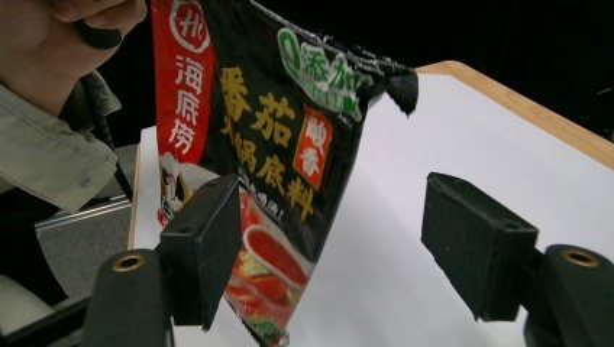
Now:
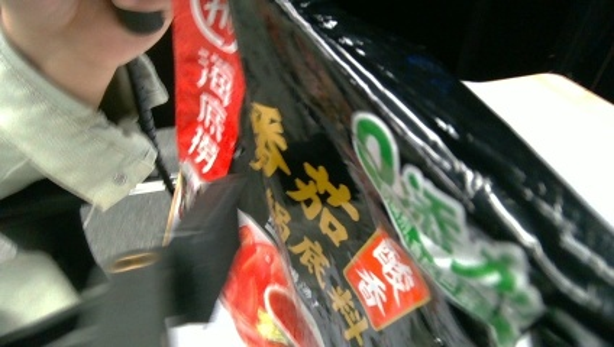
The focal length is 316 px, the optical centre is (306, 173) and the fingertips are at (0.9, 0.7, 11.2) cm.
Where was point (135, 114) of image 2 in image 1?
[90, 124]
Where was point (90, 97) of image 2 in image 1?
[52, 107]
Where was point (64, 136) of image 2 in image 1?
[31, 145]
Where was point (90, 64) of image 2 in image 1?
[56, 76]
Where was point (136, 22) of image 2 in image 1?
[99, 40]
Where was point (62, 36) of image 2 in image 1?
[34, 54]
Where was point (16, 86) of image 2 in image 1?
out of view
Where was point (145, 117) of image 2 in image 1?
[101, 124]
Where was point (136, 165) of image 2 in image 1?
[100, 167]
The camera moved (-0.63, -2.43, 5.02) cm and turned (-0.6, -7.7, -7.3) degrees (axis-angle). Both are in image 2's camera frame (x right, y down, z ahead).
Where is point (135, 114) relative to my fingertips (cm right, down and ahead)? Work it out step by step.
In image 1: (90, 124)
Lens distortion: small
Corrected for the turn = (90, 124) rotated by (0.6, 7.7, 7.3) degrees = (154, 102)
Parallax in x = 154 - 135 = 19 px
Pixels from centre = 154 - 306 = -152 px
Depth = (focal length * move right - pixels from centre * move ahead) / parallax = (316 * (-0.63) - (-152) * 5.02) / 19 = (-199.08 - (-763.04)) / 19 = 563.96 / 19 = 29.7 cm
Right of the camera = (x - centre x) * depth / focal length = (135 - 306) * 29.7 / 316 = -16.1 cm
Down from the camera = (y - centre y) * depth / focal length = (114 - 173) * 29.7 / 316 = -5.5 cm
Offset = (right, down, depth) - fingertips = (-16.1, -5.5, 29.7) - (0.9, 0.7, 11.2) = (-17.0, -6.2, 18.5) cm
Would closing now pinch that exact spot? no
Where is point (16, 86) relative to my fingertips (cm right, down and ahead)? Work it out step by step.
In image 1: out of view, so can't triangulate
Estimated depth: about 21.7 cm
Right of the camera: about -20.1 cm
Down from the camera: about -6.1 cm
Offset = (right, down, depth) - fingertips = (-20.1, -6.1, 21.7) - (0.9, 0.7, 11.2) = (-21.0, -6.8, 10.5) cm
Would closing now pinch that exact spot? no
